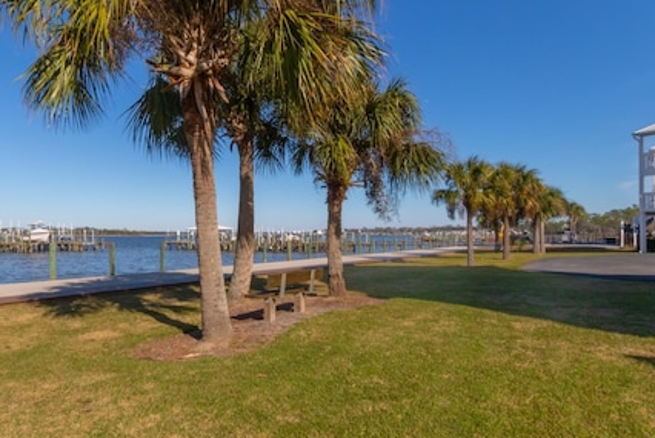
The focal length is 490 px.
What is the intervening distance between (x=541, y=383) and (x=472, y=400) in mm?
875

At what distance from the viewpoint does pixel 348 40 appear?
674 centimetres

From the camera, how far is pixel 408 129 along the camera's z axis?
36.5ft

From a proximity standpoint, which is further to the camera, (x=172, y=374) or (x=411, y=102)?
(x=411, y=102)

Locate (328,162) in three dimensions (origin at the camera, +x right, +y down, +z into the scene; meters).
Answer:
(-0.03, -1.19, 10.35)

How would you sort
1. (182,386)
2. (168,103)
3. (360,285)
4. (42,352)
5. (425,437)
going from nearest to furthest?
(425,437) < (182,386) < (42,352) < (168,103) < (360,285)

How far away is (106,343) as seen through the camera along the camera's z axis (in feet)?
21.8

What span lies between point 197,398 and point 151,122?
613 centimetres

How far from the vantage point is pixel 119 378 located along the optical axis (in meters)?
5.02

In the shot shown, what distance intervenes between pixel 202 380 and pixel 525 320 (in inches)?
213

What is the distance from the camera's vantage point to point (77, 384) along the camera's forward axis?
4.81 meters

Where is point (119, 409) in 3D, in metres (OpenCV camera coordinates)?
(-1.89, 1.73, 4.15)

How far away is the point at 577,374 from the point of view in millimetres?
5139

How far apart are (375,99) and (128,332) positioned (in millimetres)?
6810

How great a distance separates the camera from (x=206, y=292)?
21.8 feet

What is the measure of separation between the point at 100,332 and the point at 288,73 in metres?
4.97

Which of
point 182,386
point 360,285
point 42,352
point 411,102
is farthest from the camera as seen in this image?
point 360,285

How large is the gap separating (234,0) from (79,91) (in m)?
2.42

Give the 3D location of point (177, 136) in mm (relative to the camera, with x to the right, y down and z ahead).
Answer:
(-3036, -1671, 9532)

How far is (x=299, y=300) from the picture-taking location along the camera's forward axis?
9.00 metres

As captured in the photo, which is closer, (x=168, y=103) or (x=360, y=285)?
(x=168, y=103)

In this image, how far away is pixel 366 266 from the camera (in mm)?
23164

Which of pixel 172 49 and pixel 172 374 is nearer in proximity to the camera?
pixel 172 374
